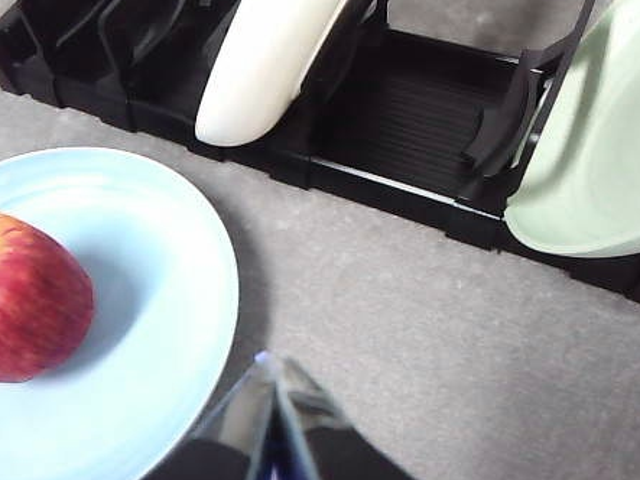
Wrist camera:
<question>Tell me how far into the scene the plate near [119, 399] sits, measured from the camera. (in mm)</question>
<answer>~292 millimeters.</answer>
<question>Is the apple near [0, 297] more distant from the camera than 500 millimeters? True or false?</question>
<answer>False.</answer>
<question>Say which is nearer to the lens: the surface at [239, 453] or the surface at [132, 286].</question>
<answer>The surface at [239, 453].</answer>
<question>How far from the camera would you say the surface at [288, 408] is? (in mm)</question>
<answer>~106 millimeters.</answer>
